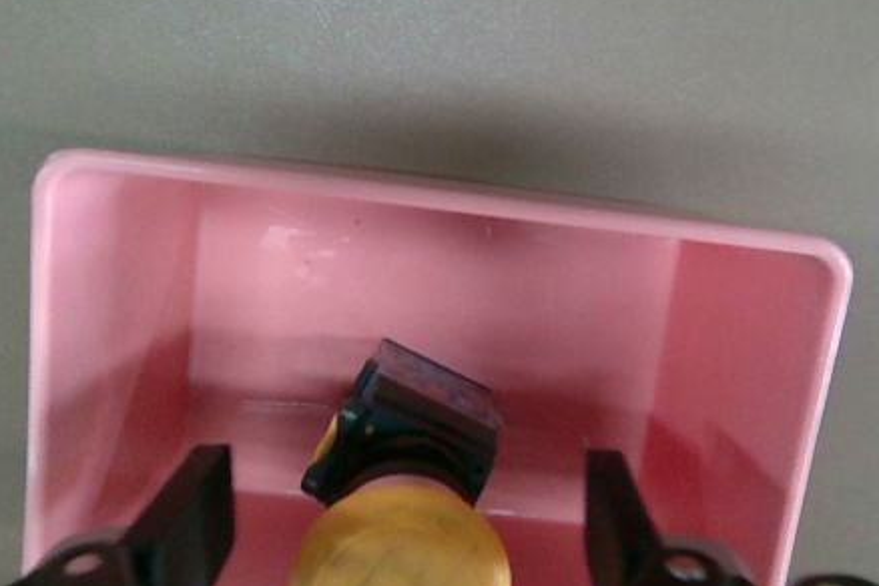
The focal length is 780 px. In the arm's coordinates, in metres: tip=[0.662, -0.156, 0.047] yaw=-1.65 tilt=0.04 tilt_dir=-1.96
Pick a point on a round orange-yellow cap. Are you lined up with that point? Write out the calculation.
Round orange-yellow cap: at (404, 584)
Going straight down, the gripper lands at: (415, 482)
Gap right in the picture ≈ -0.001 m
Gap up in the picture ≈ -0.003 m
Picture right, in the arm's axes = (cos(yaw), sin(yaw)) = (cos(-1.65), sin(-1.65)) = (-0.079, -0.997)
Picture up, in the arm's axes = (-sin(yaw), cos(yaw)) = (0.997, -0.079)
Move = gap right × picture right + gap up × picture up = -0.001 × (-0.079, -0.997) + (-0.003) × (0.997, -0.079) = (-0.003, 0.001) m
Target = tip + move = (0.662, -0.156) + (-0.003, 0.001) = (0.659, -0.155) m
Distance to move = √((-0.003)² + 0.001²) = 0.003 m
Lined up (within 0.02 m)? 0.003 < 0.02, so yes
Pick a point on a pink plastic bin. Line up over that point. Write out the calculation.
Pink plastic bin: at (123, 320)
Going straight down, the gripper lands at: (415, 482)
Gap right in the picture ≈ -0.061 m
Gap up in the picture ≈ 0.033 m
Picture right, in the arm's axes = (cos(yaw), sin(yaw)) = (cos(-1.65), sin(-1.65)) = (-0.079, -0.997)
Picture up, in the arm's axes = (-sin(yaw), cos(yaw)) = (0.997, -0.079)
Move = gap right × picture right + gap up × picture up = -0.061 × (-0.079, -0.997) + 0.033 × (0.997, -0.079) = (0.038, 0.058) m
Target = tip + move = (0.662, -0.156) + (0.038, 0.058) = (0.700, -0.098) m
Distance to move = √(0.038² + 0.058²) = 0.069 m
Lined up already (within 0.02 m)? 0.069 ≥ 0.02, so no
